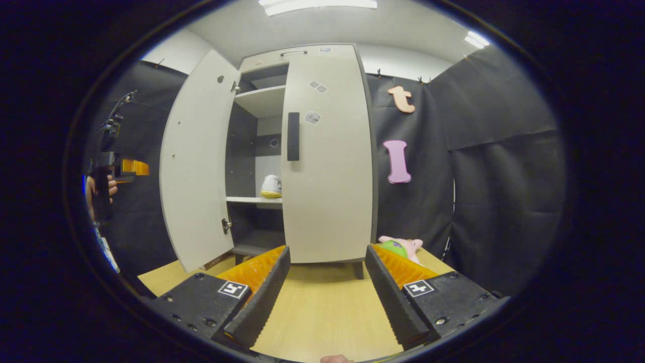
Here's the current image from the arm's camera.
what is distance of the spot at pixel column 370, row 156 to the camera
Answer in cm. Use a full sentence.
The camera is separated from the spot at pixel column 370, row 156 by 44 centimetres.
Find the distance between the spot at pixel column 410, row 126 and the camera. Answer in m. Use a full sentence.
In this image, the depth of the spot at pixel column 410, row 126 is roughly 0.90 metres.
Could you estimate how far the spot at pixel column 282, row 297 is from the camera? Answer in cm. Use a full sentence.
From where the picture was taken, the spot at pixel column 282, row 297 is about 35 centimetres away.
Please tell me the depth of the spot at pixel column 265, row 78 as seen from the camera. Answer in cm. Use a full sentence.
The spot at pixel column 265, row 78 appears at a camera distance of 56 centimetres.
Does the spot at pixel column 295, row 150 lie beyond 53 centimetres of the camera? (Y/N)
N
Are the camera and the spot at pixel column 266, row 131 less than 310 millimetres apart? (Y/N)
N
